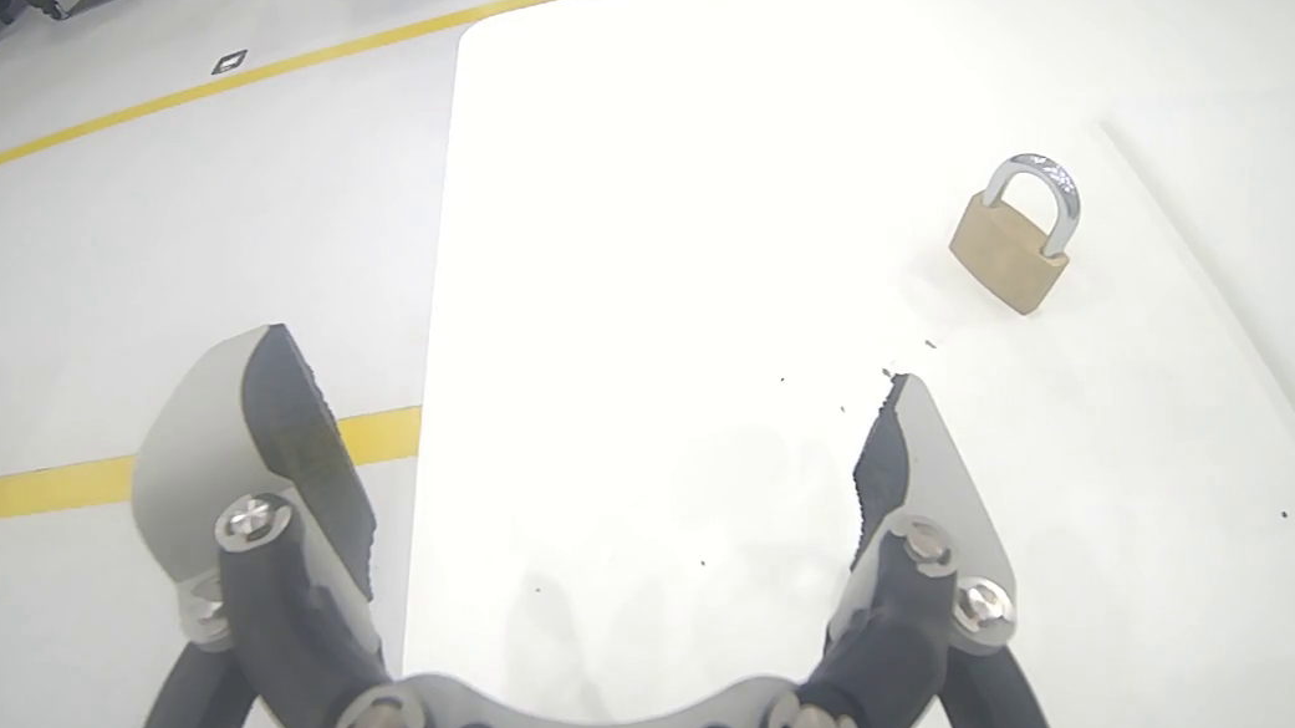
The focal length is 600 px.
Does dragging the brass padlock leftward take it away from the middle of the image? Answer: no
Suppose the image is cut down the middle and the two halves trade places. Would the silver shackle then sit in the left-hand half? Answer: yes
